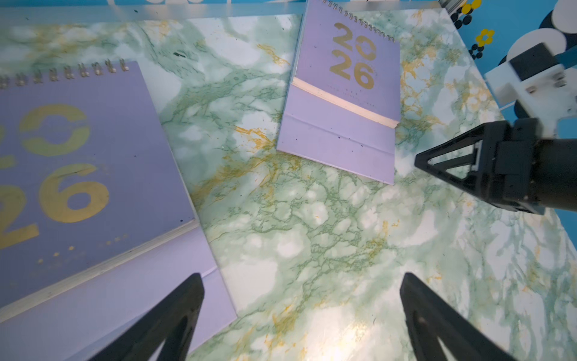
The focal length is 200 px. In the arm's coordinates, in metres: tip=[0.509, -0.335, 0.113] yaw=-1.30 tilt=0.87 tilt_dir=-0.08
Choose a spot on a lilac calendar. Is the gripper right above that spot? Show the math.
Lilac calendar: at (341, 115)
Where the gripper would land: (259, 265)
Offset right in the image ~ 0.092 m
Offset up in the image ~ 0.155 m
Image right, in the arm's axes = (cos(yaw), sin(yaw)) = (cos(-1.30), sin(-1.30)) = (0.267, -0.964)
Image up, in the arm's axes = (-sin(yaw), cos(yaw)) = (0.964, 0.267)
Move = offset right * image right + offset up * image up = 0.092 * (0.267, -0.964) + 0.155 * (0.964, 0.267) = (0.174, -0.047) m
Target = tip + move = (0.509, -0.335) + (0.174, -0.047) = (0.683, -0.382) m
Distance to move = sqrt(0.174**2 + (-0.047)**2) = 0.180 m
Lined up (within 0.02 m)? 0.180 >= 0.02, so no
